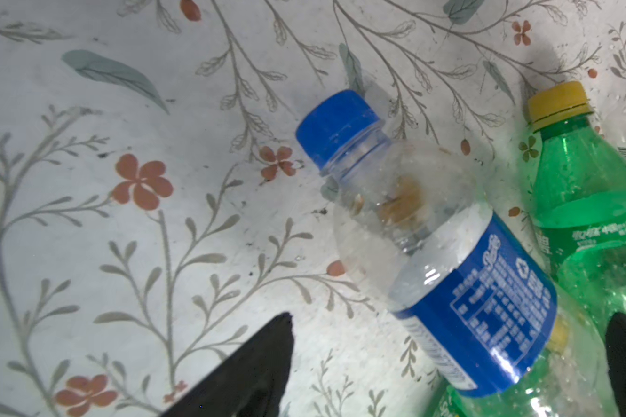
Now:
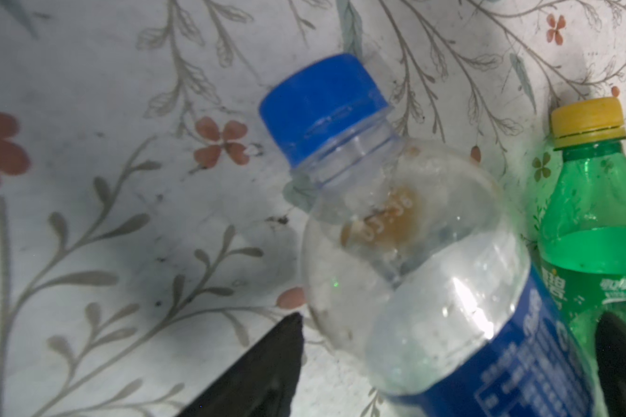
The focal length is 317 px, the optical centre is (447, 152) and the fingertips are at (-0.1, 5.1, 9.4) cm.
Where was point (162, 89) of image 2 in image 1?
[237, 133]
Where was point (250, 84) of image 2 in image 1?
[290, 120]
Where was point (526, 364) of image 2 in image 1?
[486, 284]
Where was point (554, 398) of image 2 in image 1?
[513, 309]
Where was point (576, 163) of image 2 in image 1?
[555, 141]
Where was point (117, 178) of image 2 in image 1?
[218, 193]
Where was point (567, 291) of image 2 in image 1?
[551, 246]
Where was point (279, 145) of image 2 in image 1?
[311, 158]
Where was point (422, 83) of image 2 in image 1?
[412, 98]
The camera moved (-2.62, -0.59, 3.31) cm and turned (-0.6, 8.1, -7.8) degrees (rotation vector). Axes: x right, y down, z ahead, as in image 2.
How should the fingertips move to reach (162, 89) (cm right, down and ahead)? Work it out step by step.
In image 1: (237, 133)
Lens distortion: small
Without the rotation = (237, 133) rotated by (0.6, -8.1, 7.8) degrees = (171, 92)
Parallax in x = 171 - 162 = 9 px, too small to triangulate
Estimated depth ≈ 8.4 cm
Right of the camera = (x - centre x) · depth / focal length = (162 - 447) · 8.4 / 317 = -7.6 cm
Down from the camera = (y - centre y) · depth / focal length = (89 - 152) · 8.4 / 317 = -1.7 cm
From the fingertips = (right, down, depth) - fingertips = (-7.6, -1.7, 8.4) - (-0.1, 5.1, 9.4) = (-7.5, -6.8, -1.0) cm
Would the fingertips close on that exact spot? no
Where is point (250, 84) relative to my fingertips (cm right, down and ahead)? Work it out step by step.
In image 1: (290, 120)
Lens distortion: small
Without the rotation = (290, 120) rotated by (0.6, -8.1, 7.8) degrees = (236, 88)
Parallax in x = 236 - 250 = -14 px
Pixels from centre = 236 - 447 = -211 px
Depth = (focal length · move right - pixels from centre · move ahead) / parallax = (317 · (-2.62) - (-211) · 3.31) / (-14) = (-830.54 - (-698.41)) / (-14) = -132.13 / (-14) = 9.4 cm
Right of the camera = (x - centre x) · depth / focal length = (250 - 447) · 9.4 / 317 = -5.8 cm
Down from the camera = (y - centre y) · depth / focal length = (84 - 152) · 9.4 / 317 = -2.0 cm
From the fingertips = (right, down, depth) - fingertips = (-5.8, -2.0, 9.4) - (-0.1, 5.1, 9.4) = (-5.7, -7.1, 0.0) cm
Would the fingertips close on that exact spot? no
